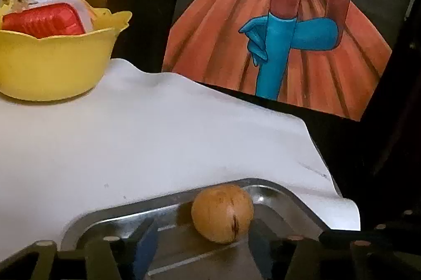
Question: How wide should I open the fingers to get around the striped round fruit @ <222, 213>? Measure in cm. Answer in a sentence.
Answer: I'd put it at 4.4 cm.

